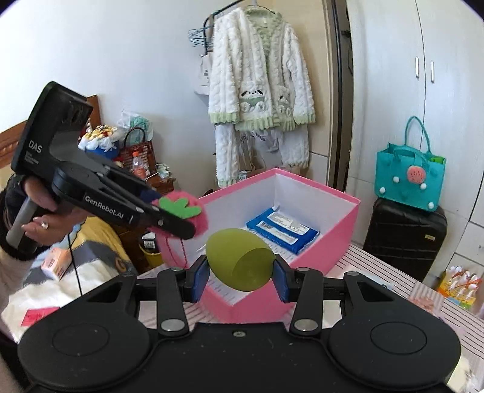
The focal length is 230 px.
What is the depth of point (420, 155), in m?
0.587
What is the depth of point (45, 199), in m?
0.157
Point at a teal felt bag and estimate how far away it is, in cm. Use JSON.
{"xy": [409, 176], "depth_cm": 66.2}
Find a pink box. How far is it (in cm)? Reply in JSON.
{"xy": [316, 205], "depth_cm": 42.3}
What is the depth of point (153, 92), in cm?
124.1
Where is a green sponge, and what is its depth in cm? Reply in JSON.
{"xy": [241, 259], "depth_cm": 12.4}
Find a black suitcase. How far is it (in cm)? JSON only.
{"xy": [405, 236], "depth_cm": 72.3}
